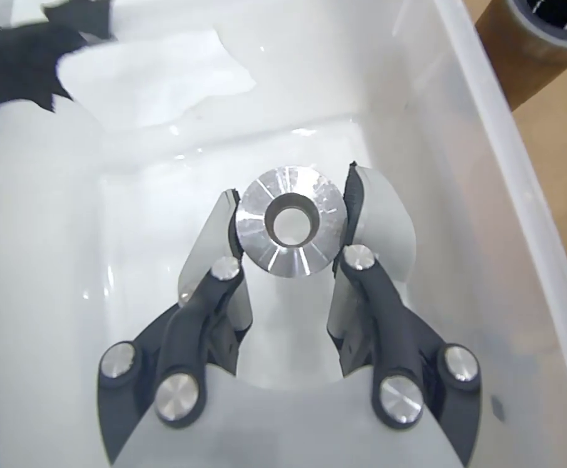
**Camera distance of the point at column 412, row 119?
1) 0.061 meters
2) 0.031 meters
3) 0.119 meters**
3

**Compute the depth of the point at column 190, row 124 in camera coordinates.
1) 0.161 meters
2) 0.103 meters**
1

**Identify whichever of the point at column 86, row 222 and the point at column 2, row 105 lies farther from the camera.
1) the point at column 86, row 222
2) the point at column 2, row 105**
1

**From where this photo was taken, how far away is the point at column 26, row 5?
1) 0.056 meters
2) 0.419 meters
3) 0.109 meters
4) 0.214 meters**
4

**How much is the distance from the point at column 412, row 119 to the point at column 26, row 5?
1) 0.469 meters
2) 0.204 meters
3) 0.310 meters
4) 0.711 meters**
3

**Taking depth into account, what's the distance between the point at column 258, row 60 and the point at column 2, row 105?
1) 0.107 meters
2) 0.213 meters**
1

